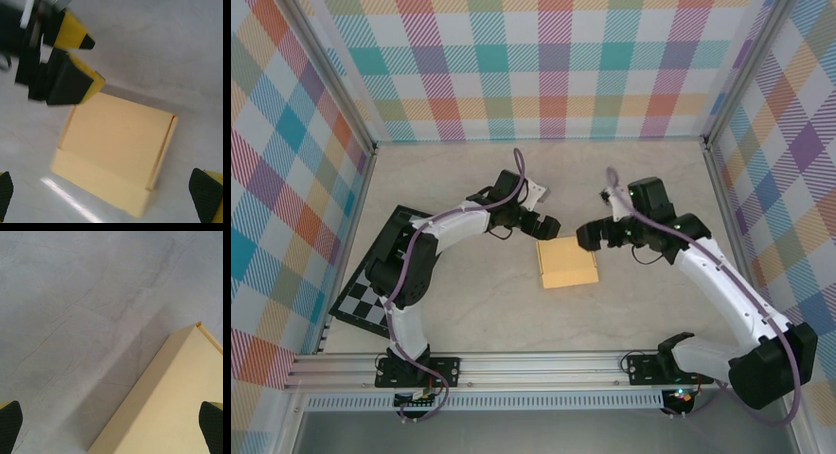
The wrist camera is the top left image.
Q1. Q: how far are the fingertips from the whole box located at (115, 144)?
A1. 16.1 centimeters

